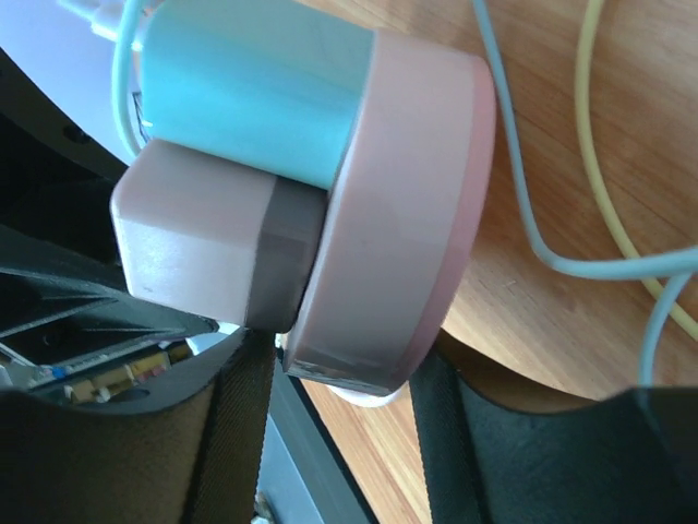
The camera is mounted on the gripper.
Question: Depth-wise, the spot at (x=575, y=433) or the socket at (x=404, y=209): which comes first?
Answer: the spot at (x=575, y=433)

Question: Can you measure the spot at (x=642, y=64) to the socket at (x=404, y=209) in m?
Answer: 0.065 meters

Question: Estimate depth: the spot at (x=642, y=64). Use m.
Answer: 0.091 meters

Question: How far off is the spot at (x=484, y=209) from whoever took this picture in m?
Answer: 0.140 meters

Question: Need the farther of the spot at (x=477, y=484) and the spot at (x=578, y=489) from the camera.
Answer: the spot at (x=477, y=484)

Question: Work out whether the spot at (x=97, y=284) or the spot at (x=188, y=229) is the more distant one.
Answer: the spot at (x=97, y=284)

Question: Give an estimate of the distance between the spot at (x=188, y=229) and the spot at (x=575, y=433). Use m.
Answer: 0.076 meters

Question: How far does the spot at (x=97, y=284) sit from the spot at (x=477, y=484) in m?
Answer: 0.129 meters

